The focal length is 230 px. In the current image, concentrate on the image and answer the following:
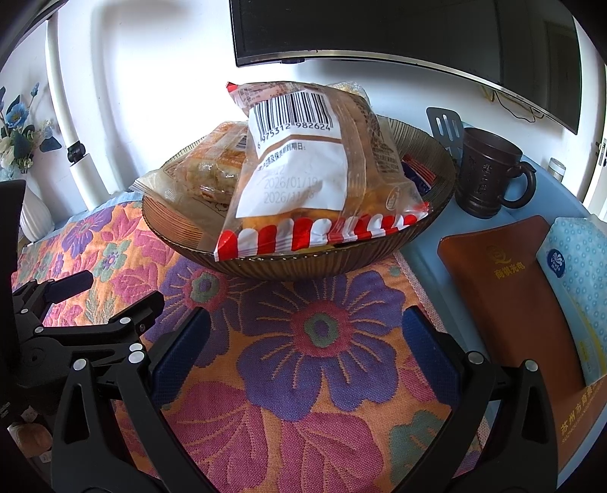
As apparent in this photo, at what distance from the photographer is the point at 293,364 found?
0.419 ft

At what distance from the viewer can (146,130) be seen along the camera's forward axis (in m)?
0.289

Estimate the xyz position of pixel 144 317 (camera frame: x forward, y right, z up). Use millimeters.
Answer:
(124, -107, -47)

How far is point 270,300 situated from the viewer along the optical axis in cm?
16.2

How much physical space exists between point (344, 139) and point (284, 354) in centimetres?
12.2

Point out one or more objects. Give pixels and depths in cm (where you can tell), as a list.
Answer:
- brown leather case (504, 288): 13.3 cm
- dark mug (489, 170): 17.4 cm
- blue tissue pack (580, 265)
- monitor (379, 30)

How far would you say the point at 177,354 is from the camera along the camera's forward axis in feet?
0.240

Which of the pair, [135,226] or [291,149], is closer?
[291,149]

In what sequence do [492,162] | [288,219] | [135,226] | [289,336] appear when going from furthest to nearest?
[135,226]
[492,162]
[289,336]
[288,219]

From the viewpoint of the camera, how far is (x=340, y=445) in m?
0.090

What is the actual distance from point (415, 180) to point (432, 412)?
0.169m

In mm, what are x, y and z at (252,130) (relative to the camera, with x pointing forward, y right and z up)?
(96, -24, 53)

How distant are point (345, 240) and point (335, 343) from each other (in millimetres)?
69

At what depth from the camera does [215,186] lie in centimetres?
14.4

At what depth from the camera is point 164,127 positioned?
0.295 metres

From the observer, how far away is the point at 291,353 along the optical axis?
0.133 metres

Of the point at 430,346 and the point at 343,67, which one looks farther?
the point at 343,67

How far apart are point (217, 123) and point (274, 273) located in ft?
1.024
